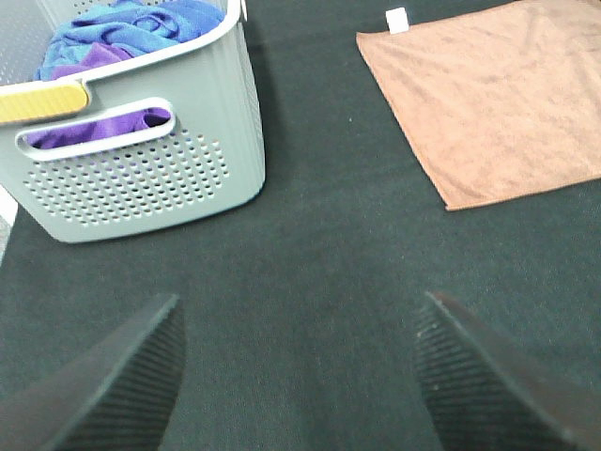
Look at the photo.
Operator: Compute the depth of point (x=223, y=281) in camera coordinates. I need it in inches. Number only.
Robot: 17.0
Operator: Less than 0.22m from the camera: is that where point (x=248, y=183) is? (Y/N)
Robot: N
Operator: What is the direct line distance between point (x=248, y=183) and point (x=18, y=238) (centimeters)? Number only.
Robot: 25.7
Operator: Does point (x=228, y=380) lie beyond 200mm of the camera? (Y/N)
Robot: Y
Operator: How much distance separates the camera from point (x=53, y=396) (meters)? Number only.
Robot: 0.072
